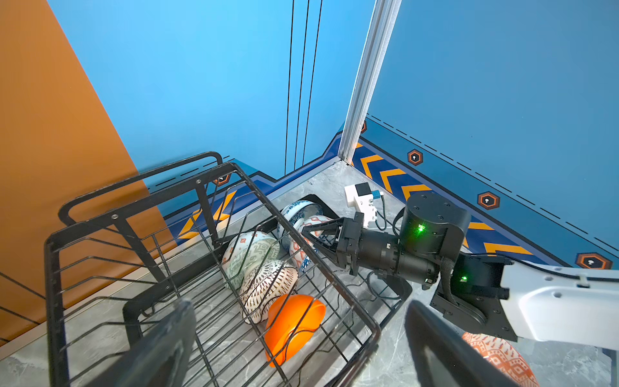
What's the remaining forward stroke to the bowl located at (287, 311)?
Projected onto the approach axis, the distance from the fingertips to the bowl located at (287, 311) comes to 166 millimetres.
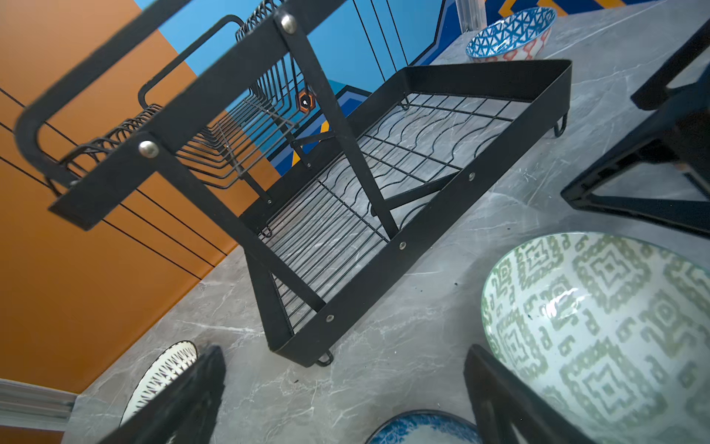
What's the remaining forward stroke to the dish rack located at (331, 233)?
Projected onto the approach axis, the distance from the fingertips to the dish rack located at (331, 233) comes to 280 millimetres.
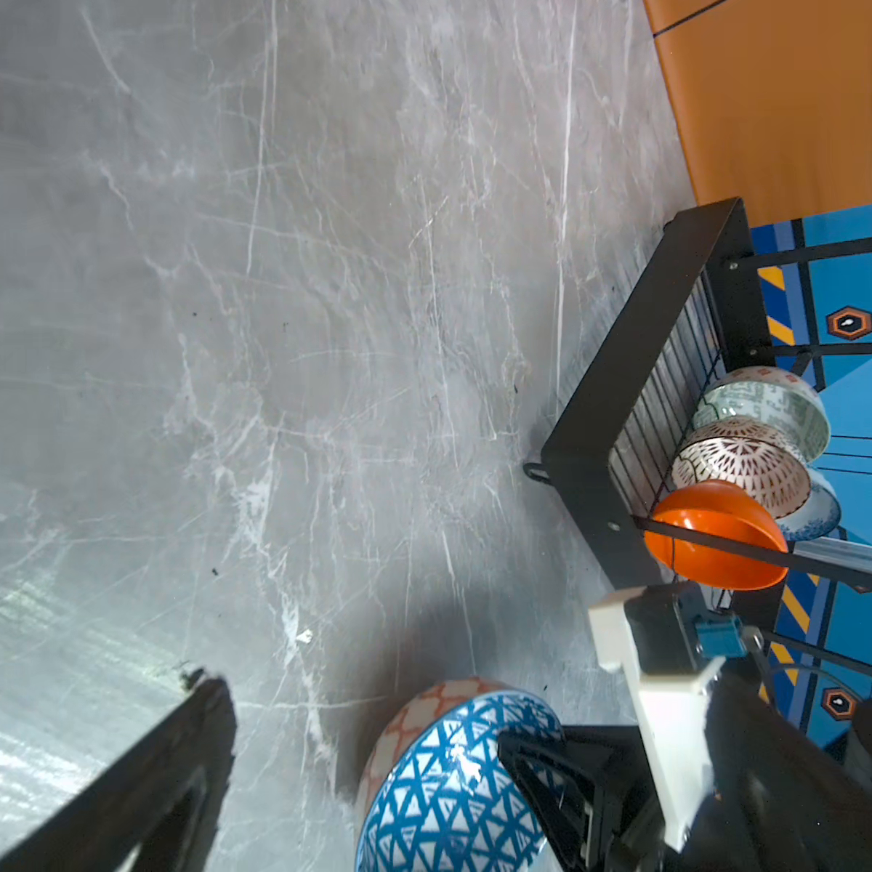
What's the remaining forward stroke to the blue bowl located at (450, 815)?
Projected onto the approach axis, the distance from the fingertips to the blue bowl comes to 78 millimetres.
